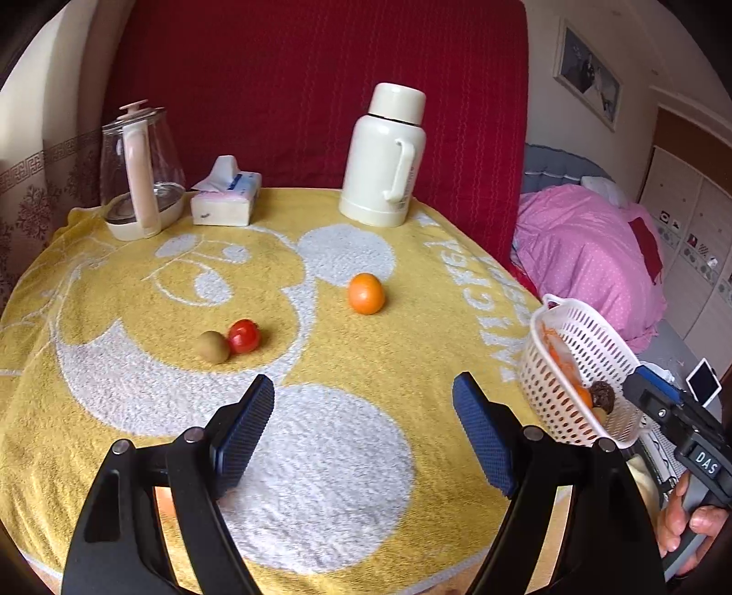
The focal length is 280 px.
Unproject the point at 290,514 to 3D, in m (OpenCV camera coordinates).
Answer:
(-0.046, 0.134, 0.136)

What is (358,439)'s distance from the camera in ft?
0.621

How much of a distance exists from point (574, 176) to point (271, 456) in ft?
7.229

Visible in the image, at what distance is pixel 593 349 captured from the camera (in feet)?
0.870

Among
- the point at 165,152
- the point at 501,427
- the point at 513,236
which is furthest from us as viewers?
the point at 513,236

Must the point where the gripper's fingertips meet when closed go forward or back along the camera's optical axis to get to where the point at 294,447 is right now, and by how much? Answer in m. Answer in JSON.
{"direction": "forward", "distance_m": 0.045}

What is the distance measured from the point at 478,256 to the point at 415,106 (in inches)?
11.28

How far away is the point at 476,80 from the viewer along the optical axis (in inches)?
33.00

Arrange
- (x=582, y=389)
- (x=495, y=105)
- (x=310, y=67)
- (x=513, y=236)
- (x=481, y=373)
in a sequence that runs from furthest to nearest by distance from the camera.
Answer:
(x=513, y=236) > (x=495, y=105) > (x=310, y=67) > (x=481, y=373) > (x=582, y=389)

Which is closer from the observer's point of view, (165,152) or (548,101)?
(165,152)

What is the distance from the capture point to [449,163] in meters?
0.973

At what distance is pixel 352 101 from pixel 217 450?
1.025m

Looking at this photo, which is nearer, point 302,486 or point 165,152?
point 302,486

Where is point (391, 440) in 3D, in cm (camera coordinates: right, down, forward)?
(2.2, 10.4, 19.3)

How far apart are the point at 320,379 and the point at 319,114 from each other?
89.2 cm

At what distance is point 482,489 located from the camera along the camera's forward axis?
6.50 inches

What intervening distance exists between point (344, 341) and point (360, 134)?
0.336 m

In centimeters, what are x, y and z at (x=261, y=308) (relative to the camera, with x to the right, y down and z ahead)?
(-10.3, 0.6, 27.2)

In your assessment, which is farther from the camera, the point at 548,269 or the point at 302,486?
the point at 548,269

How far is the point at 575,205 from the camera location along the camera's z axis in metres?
1.136

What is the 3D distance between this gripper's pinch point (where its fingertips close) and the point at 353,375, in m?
0.107

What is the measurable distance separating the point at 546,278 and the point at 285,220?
3.851 feet

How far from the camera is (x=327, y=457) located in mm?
174

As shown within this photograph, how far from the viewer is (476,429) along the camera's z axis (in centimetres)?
8.7

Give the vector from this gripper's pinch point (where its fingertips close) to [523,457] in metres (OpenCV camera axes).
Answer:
(0.048, 0.011, -0.066)

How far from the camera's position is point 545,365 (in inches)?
7.70

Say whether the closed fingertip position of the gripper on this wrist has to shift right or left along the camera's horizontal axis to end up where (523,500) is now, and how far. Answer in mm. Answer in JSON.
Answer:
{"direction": "right", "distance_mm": 38}
